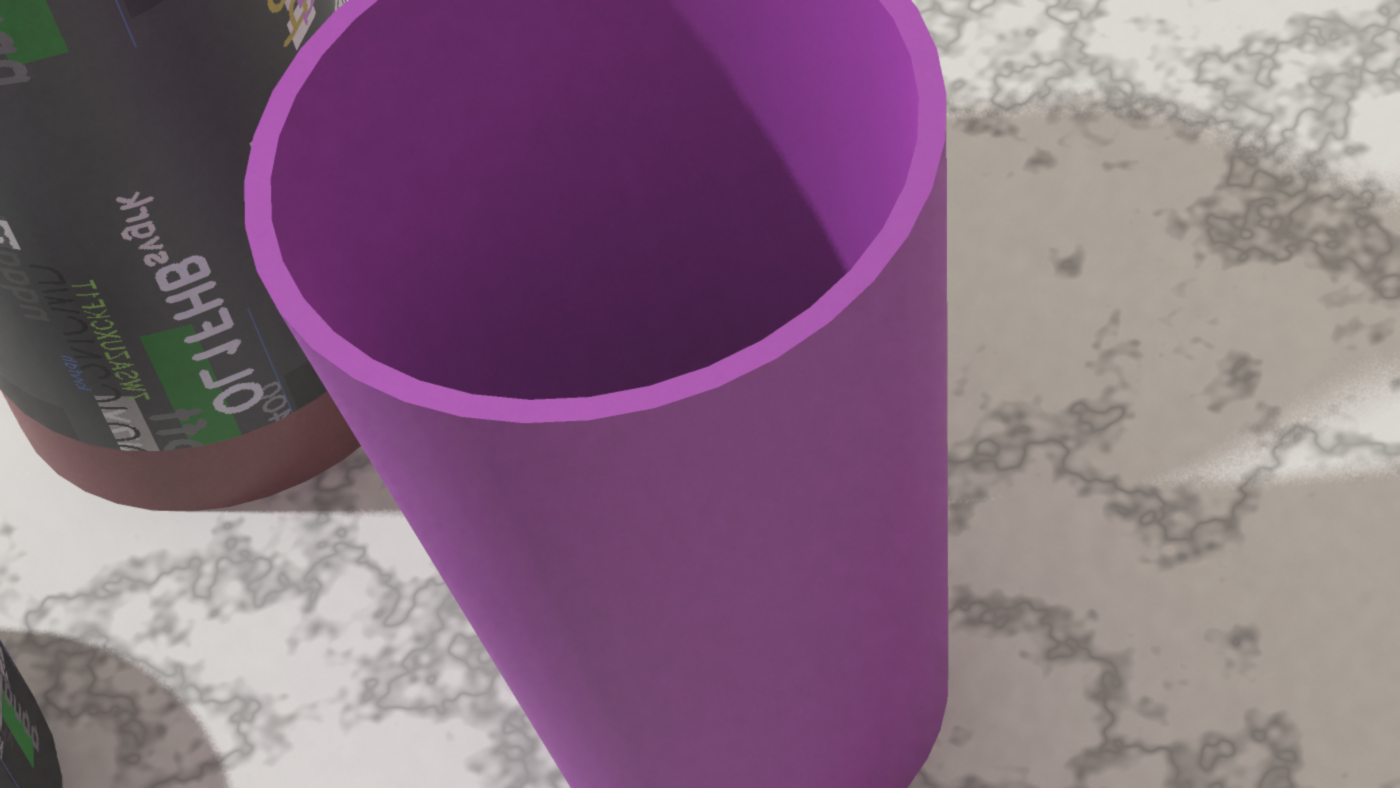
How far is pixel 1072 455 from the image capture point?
1.532ft

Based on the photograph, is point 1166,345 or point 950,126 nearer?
point 1166,345

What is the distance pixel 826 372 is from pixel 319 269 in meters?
0.065

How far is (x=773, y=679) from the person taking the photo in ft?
1.291

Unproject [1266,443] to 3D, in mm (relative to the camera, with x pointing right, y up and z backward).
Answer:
(79, -7, -463)

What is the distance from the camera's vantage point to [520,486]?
35.4cm

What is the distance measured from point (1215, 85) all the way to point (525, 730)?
0.483ft

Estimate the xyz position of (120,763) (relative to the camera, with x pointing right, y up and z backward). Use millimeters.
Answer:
(-80, -51, -461)

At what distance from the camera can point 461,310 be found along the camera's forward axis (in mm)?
415

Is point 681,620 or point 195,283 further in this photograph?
point 195,283

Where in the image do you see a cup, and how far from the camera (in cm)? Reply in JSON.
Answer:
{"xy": [629, 259], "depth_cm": 42.6}

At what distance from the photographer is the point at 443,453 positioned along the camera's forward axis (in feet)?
1.160

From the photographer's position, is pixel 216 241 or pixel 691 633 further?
pixel 216 241

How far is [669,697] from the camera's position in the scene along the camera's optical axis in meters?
0.394

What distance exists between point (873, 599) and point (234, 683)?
0.114 metres

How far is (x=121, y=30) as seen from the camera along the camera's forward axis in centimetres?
41.4

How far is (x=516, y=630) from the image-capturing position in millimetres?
390
